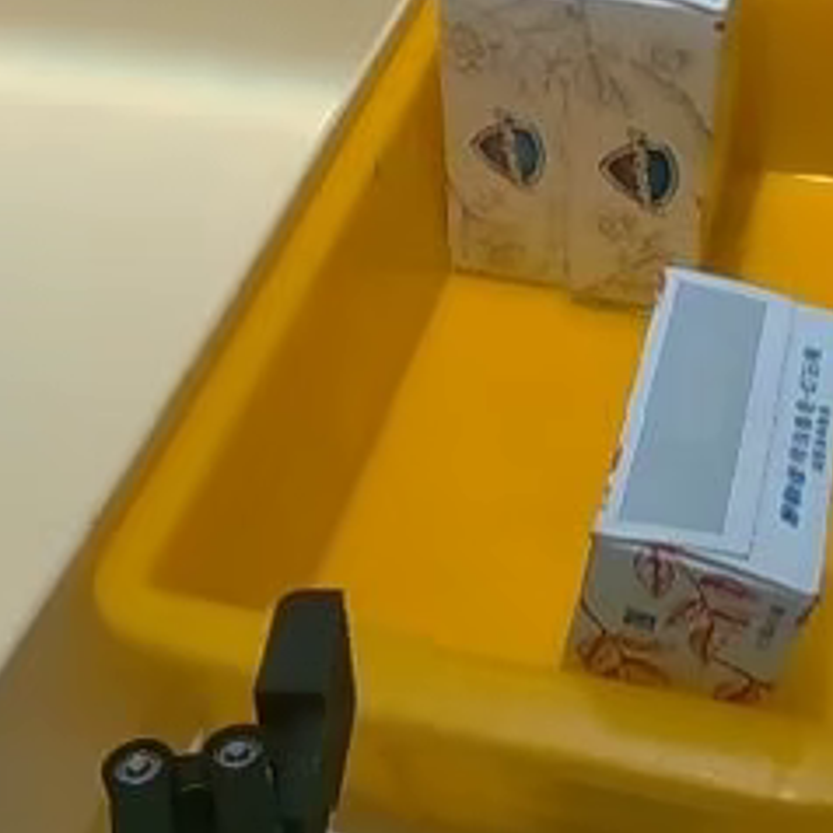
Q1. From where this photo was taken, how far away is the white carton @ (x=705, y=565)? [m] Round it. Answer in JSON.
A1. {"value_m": 0.20}

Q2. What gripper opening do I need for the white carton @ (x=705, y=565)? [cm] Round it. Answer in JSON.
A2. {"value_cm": 3}

